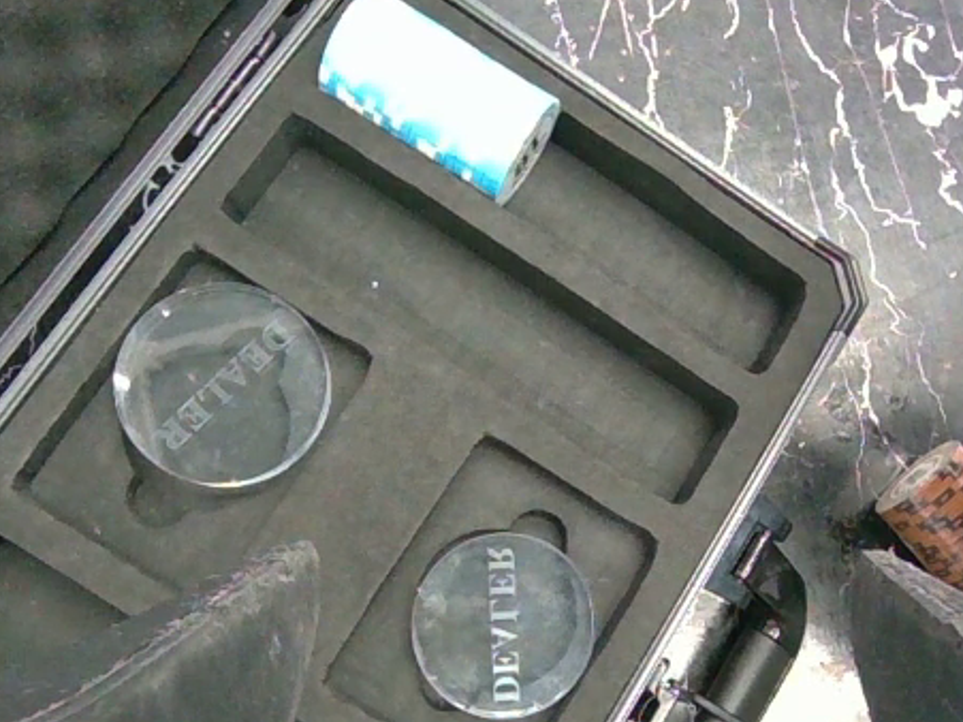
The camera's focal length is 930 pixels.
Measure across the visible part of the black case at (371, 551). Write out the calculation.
True size: about 21.5 cm
Edges: (22, 314), (617, 718)
Size in pixels = sqrt((617 - 22)^2 + (718 - 314)^2) = 719 px
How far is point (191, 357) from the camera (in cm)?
28.3
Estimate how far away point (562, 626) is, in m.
0.292
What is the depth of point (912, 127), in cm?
39.0
